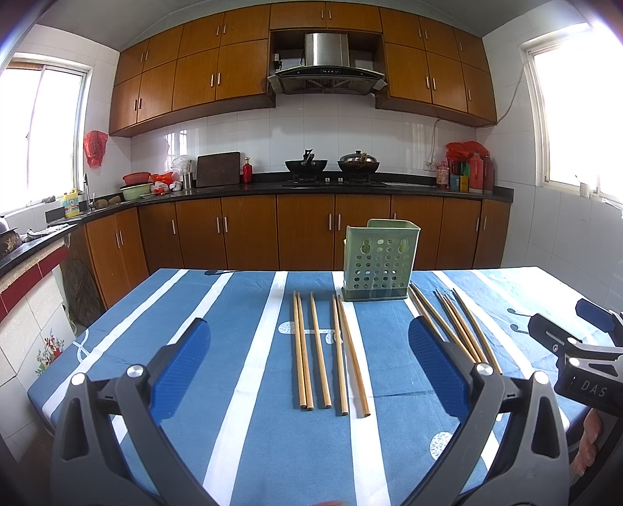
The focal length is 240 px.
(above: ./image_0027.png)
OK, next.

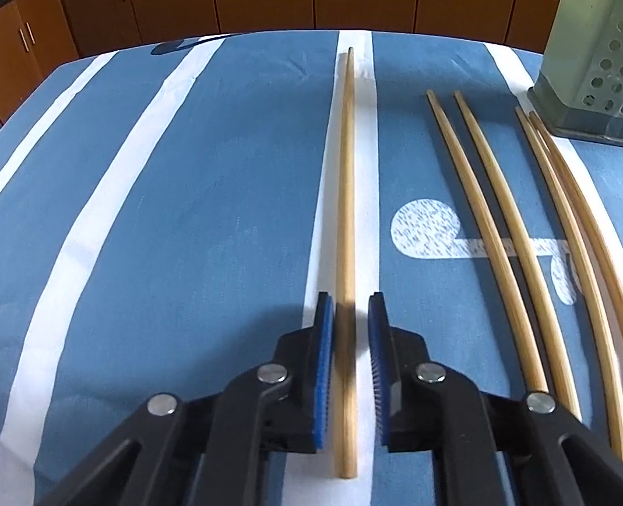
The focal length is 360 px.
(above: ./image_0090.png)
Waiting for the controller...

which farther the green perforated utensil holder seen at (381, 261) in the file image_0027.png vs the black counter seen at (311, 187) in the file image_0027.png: the black counter
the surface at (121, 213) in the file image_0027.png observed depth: 4.3 ft
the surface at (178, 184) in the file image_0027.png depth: 6.3 ft
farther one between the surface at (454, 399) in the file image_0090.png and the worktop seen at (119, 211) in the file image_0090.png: the worktop seen at (119, 211) in the file image_0090.png
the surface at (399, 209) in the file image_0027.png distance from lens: 5.0 ft
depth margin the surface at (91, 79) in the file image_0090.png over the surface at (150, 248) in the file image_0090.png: 0.4 ft
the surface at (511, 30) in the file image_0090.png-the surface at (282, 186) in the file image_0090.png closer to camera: the surface at (282, 186) in the file image_0090.png
